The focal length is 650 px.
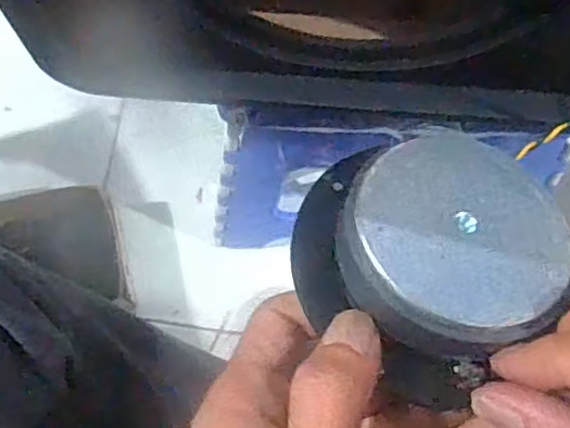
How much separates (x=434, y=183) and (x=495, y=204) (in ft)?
0.062

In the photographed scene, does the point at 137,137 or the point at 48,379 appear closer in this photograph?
the point at 48,379

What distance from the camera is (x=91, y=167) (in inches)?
28.38

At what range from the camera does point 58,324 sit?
0.331 meters

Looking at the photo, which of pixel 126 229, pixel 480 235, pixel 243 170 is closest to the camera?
pixel 480 235

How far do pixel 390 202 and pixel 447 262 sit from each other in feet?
0.078

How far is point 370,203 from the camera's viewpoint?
0.191m

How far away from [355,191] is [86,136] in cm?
61.2

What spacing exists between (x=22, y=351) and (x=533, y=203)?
23.3cm

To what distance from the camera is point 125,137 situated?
2.403 feet

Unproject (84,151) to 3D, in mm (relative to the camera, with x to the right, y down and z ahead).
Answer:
(-230, -72, 735)

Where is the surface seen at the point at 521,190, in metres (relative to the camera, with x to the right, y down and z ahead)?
(0.072, -0.007, 0.201)

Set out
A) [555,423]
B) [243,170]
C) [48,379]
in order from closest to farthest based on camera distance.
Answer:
[555,423]
[48,379]
[243,170]

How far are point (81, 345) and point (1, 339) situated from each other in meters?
0.057

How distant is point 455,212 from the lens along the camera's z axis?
19.5cm

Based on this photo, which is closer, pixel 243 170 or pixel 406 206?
pixel 406 206

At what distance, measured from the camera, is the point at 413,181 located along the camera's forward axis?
19.8cm

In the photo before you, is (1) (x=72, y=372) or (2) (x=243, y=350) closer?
(2) (x=243, y=350)

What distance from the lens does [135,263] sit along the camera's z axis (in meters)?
0.691

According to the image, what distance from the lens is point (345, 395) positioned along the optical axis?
17.0 centimetres

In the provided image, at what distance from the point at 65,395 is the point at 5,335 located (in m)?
0.047

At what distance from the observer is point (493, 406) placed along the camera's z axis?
175mm

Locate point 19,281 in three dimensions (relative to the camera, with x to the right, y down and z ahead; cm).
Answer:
(-13.4, 3.4, 32.3)
